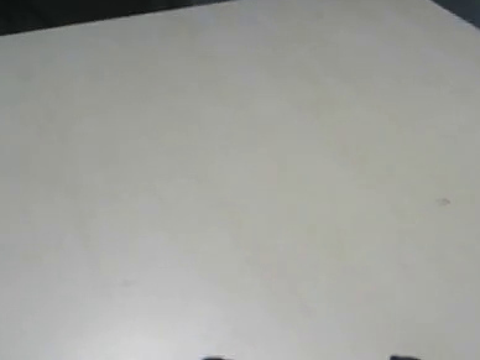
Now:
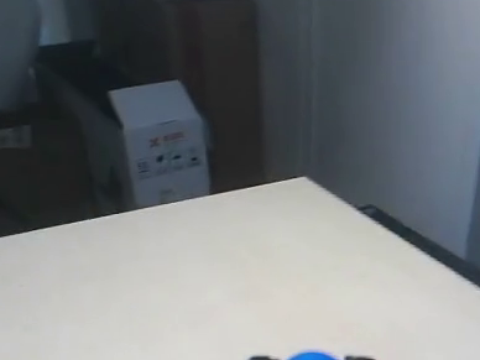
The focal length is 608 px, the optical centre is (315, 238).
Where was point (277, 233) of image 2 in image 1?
[356, 38]
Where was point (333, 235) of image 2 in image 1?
[427, 42]
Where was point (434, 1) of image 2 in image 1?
out of view
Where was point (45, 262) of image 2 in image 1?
[76, 61]
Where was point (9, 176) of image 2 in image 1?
out of view
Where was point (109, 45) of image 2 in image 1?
out of view
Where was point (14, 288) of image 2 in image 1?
[38, 87]
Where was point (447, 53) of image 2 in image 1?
out of view
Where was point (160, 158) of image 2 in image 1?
out of view
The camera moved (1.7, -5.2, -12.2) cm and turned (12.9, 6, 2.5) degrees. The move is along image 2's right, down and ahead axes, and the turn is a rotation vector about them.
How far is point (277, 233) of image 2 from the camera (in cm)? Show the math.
In image 1: (356, 38)
Lens distortion: small
Without the rotation = (356, 38) rotated by (-12.9, -6, -2.5) degrees = (286, 182)
Parallax in y = 182 - 233 = -51 px
Pixels from centre = 182 - 238 = -56 px
Depth = (focal length × move down - pixels from centre × move ahead) / parallax = (608 × (-5.2) - (-56) × (-12.2)) / (-51) = (-3161.6 - 683.2) / (-51) = -3844.8 / (-51) = 75.4 cm
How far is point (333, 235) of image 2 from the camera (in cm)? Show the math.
In image 1: (427, 42)
Lens distortion: small
Without the rotation = (427, 42) rotated by (-12.9, -6, -2.5) degrees = (353, 184)
Parallax in y = 184 - 235 = -51 px
Pixels from centre = 184 - 238 = -54 px
Depth = (focal length × move down - pixels from centre × move ahead) / parallax = (608 × (-5.2) - (-54) × (-12.2)) / (-51) = (-3161.6 - 658.8) / (-51) = -3820.4 / (-51) = 74.9 cm
